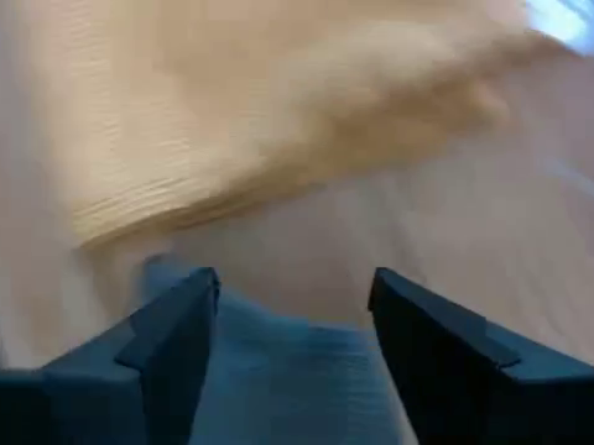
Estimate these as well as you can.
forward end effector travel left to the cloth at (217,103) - 7.4 centimeters
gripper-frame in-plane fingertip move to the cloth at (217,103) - left 3.1 centimeters, up 4.4 centimeters
